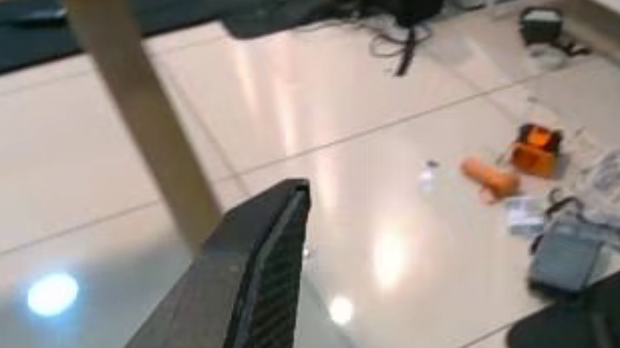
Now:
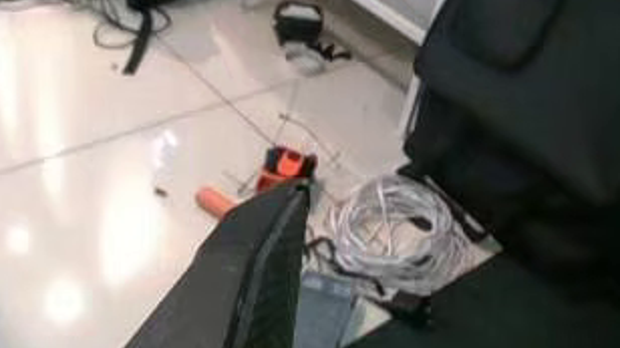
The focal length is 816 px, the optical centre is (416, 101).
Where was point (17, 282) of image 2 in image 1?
[327, 228]
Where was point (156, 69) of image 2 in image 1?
[421, 71]
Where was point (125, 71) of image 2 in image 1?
[397, 74]
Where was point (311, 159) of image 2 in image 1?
[557, 134]
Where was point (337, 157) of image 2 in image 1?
[580, 133]
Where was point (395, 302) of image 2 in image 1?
out of view
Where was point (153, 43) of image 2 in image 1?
[418, 51]
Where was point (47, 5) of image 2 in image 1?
[332, 26]
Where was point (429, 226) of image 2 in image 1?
out of view
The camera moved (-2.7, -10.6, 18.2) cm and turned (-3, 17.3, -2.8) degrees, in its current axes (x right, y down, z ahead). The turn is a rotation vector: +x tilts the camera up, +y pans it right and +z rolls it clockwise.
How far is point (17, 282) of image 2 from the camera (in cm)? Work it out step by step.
Same point in image 1: (327, 228)
Lens distortion: small
Without the rotation = (327, 228) rotated by (3, -17.3, 2.8) degrees = (57, 182)
Disparity in y = 182 - 282 = -100 px
Pixels from centre = 182 - 101 = 81 px
Depth = (focal length × move down - pixels from centre × move ahead) / disparity = (816 × (-10.6) - 81 × 18.2) / (-100) = (-8649.6 - 1474.2) / (-100) = -10123.8 / (-100) = 101.2 cm
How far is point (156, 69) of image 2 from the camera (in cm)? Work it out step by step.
Same point in image 1: (421, 71)
Lens distortion: small
Without the rotation = (421, 71) rotated by (3, -17.3, 2.8) degrees = (170, 19)
Disparity in y = 19 - 69 = -50 px
Pixels from centre = 19 - 101 = -82 px
Depth = (focal length × move down - pixels from centre × move ahead) / disparity = (816 × (-10.6) - (-82) × 18.2) / (-50) = (-8649.6 - (-1492.4)) / (-50) = -7157.2 / (-50) = 143.1 cm
